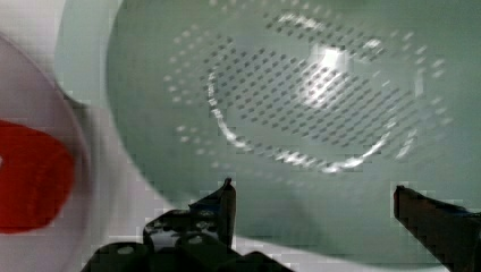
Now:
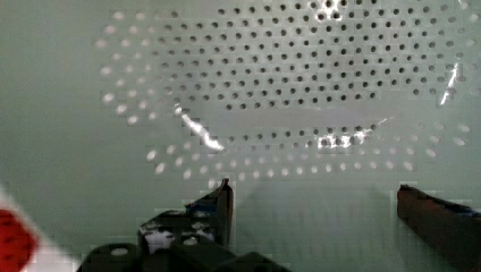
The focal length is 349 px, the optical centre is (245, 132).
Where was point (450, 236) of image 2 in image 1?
on the gripper
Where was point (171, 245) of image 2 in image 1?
on the gripper
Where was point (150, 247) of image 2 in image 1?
on the gripper
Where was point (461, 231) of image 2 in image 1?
on the gripper
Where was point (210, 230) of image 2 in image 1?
on the gripper
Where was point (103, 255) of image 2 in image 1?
on the gripper
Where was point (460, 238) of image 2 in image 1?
on the gripper
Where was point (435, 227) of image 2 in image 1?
on the gripper
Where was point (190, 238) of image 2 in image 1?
on the gripper
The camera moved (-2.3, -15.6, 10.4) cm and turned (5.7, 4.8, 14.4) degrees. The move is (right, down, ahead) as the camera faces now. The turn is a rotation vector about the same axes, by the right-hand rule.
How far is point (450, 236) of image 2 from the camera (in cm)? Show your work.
Match in image 1: it moves with the camera, so can't triangulate
Estimated depth: about 13.0 cm
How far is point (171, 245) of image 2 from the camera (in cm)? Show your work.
Match in image 1: it moves with the camera, so can't triangulate
Estimated depth: about 10.5 cm
